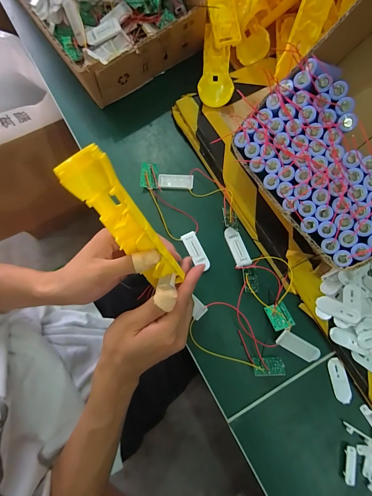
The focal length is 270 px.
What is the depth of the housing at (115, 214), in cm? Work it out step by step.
Edge pixels: (86, 146), (176, 283)
Actual size ~ 16.1 cm
Size in pixels = sqrt((176 - 86)**2 + (283 - 146)**2) = 164 px
Depth = focal length * actual size / size in pixels = 270 * 16.1 / 164 = 26.5 cm
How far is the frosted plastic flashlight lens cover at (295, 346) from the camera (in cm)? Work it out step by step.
Edge pixels: (279, 335), (319, 358)
Actual size ~ 5.6 cm
Size in pixels = sqrt((319 - 279)**2 + (358 - 335)**2) = 46 px
Depth = focal length * actual size / size in pixels = 270 * 5.6 / 46 = 32.9 cm
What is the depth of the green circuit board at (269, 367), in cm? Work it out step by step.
Edge pixels: (253, 367), (285, 367)
Actual size ~ 3.8 cm
Size in pixels = 285 - 253 = 32 px
Depth = focal length * actual size / size in pixels = 270 * 3.8 / 32 = 32.1 cm
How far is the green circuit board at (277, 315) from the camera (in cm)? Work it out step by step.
Edge pixels: (273, 304), (286, 329)
Actual size ~ 3.5 cm
Size in pixels = sqrt((286 - 273)**2 + (329 - 304)**2) = 28 px
Depth = focal length * actual size / size in pixels = 270 * 3.5 / 28 = 33.8 cm
